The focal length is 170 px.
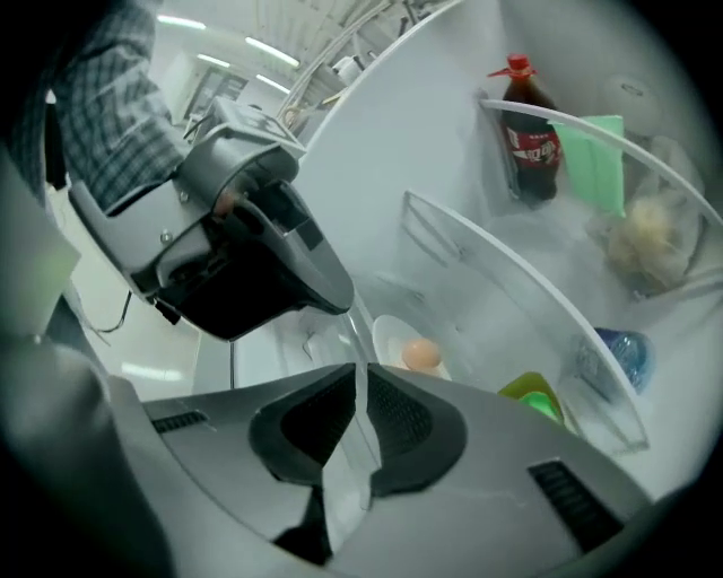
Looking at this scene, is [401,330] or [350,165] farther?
[401,330]

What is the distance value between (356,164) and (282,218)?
5.12 inches

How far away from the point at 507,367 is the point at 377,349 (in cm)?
33.2

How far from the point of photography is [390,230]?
281mm

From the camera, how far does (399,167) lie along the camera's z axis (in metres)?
0.208

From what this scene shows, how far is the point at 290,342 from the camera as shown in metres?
0.291

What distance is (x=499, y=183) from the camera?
0.949 feet

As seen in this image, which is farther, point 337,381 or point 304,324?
point 304,324

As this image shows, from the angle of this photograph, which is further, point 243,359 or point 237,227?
point 243,359

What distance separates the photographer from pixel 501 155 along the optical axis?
0.764ft

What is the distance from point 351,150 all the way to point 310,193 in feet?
0.239

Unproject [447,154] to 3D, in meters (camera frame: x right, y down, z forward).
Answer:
(0.132, -0.206, 0.212)

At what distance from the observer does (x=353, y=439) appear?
0.574 feet

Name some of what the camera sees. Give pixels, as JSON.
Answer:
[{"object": "soft green packet", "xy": [595, 157]}, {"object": "dark cola bottle", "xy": [531, 136]}]

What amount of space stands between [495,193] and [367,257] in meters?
0.339

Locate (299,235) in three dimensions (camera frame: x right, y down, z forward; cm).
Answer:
(-4.4, -3.5, 11.3)

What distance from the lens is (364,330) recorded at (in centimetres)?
21.8

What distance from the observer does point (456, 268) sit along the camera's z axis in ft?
1.395
